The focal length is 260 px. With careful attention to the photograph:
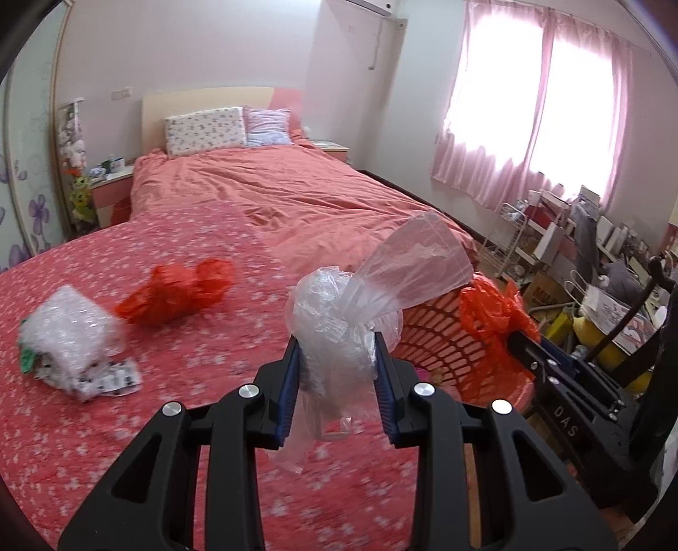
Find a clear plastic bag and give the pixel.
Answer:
[339,322]

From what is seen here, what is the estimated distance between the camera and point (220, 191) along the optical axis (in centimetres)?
111.5

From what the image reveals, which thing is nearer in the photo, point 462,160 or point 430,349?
point 430,349

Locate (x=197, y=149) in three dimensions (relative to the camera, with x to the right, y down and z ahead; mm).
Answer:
(-1070, -970, 1609)

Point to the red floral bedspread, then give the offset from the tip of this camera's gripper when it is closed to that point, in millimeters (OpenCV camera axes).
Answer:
(166, 371), offset (-156, 51, 59)

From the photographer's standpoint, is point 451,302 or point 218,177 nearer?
point 451,302

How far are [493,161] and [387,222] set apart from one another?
63.41 inches

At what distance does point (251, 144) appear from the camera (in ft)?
6.108

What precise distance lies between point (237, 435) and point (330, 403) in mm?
66

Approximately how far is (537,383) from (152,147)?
240.8 centimetres

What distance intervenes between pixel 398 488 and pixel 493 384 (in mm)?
278

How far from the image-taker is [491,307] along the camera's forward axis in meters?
0.153

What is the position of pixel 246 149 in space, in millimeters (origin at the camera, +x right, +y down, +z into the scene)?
(-709, -984, 1769)

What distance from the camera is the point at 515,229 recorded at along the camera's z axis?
6.139 feet

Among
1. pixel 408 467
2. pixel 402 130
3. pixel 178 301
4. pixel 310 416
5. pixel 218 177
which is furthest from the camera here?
pixel 402 130

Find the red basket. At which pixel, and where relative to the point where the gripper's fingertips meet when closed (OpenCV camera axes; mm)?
(441, 339), offset (198, 85, 333)

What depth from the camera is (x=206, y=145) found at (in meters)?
1.645

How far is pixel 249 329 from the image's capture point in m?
0.249

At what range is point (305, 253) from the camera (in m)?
0.776

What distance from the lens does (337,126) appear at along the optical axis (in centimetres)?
261.2
